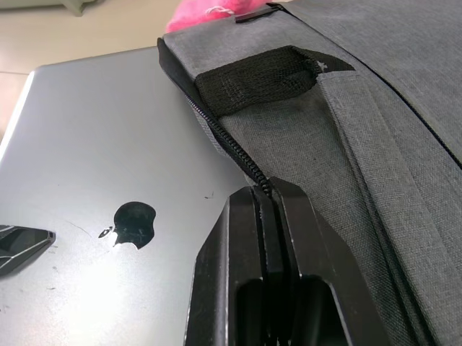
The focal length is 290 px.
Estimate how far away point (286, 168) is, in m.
0.11
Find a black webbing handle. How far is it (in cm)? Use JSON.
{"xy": [260, 76], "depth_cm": 12.5}
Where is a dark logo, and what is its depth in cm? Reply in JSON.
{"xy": [131, 224], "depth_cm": 14.2}
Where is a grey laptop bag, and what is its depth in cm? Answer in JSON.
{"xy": [375, 107], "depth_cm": 11.0}
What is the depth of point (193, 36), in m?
0.17
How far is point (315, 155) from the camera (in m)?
0.11
